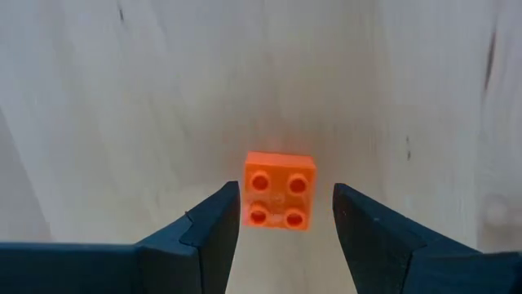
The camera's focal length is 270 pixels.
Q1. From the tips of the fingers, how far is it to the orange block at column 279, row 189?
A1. About 0.5 centimeters.

